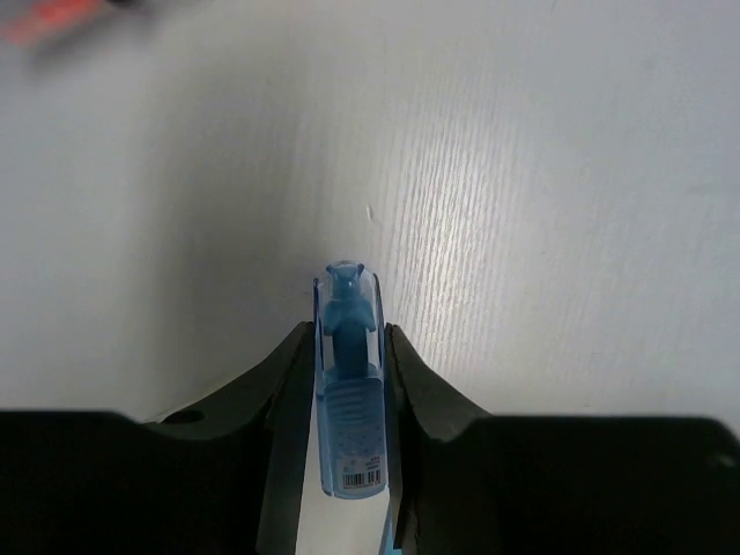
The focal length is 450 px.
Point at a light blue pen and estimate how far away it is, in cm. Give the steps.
Pixel: (348, 309)
Edges: (347, 261), (352, 498)
Size in pixels = √((352 − 347)² + (498 − 261)²) = 237 px
Real size ≈ 7.1 cm
Depth = focal length × real size ÷ size in pixels = 450 × 7.1 ÷ 237 = 13.5 cm
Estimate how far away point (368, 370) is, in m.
0.137
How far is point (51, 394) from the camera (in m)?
0.213
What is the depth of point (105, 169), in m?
0.198
